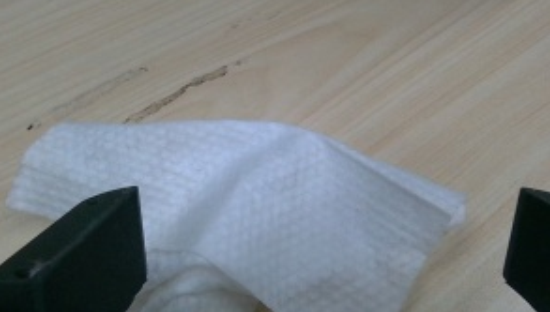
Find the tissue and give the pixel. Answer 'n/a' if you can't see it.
267,224
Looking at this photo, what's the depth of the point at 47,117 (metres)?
0.182
